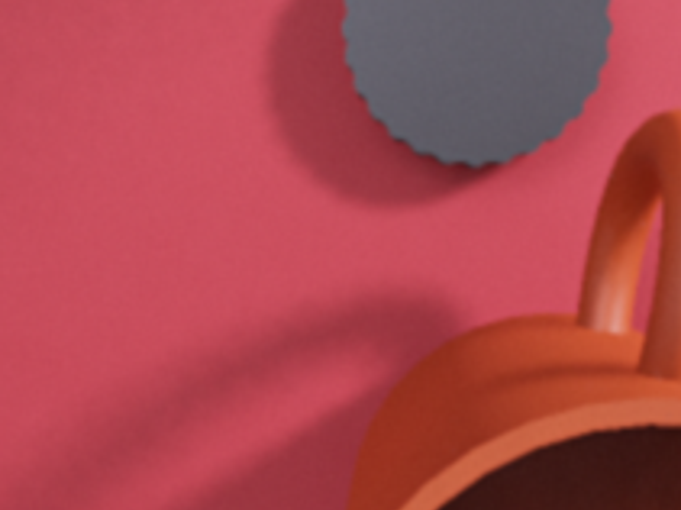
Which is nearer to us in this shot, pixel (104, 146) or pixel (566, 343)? pixel (566, 343)
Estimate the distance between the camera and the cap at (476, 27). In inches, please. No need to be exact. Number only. 9
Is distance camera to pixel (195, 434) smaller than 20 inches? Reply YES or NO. YES.
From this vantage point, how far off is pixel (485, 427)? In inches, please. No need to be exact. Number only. 6
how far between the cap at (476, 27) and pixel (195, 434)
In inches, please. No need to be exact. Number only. 4
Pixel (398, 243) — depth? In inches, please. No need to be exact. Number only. 9
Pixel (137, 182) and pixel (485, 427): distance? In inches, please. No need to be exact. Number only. 5
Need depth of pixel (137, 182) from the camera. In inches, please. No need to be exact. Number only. 9
